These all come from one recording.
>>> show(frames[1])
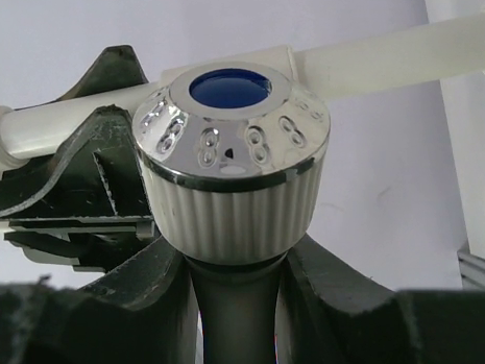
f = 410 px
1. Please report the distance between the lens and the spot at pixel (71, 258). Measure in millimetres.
About 329 millimetres.
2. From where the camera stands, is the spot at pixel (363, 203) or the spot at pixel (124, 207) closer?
The spot at pixel (124, 207).
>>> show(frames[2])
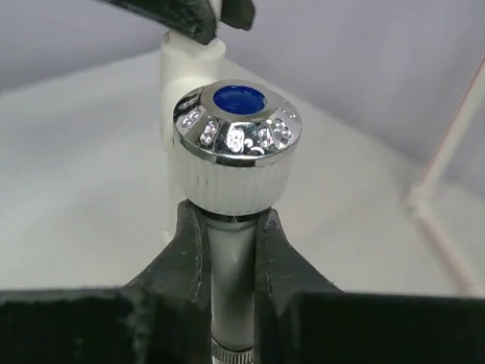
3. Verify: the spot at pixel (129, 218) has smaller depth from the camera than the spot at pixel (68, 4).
Yes.
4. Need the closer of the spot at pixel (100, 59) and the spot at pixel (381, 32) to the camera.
The spot at pixel (381, 32).
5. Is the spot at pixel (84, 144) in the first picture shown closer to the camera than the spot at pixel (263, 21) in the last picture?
Yes.
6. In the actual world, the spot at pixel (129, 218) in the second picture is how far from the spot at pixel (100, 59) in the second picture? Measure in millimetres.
About 474 millimetres.
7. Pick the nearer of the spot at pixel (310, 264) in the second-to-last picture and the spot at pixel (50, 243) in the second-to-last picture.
The spot at pixel (310, 264) in the second-to-last picture.
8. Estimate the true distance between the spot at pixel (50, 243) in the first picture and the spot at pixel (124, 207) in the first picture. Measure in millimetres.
About 132 millimetres.
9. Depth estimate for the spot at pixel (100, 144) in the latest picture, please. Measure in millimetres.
About 642 millimetres.
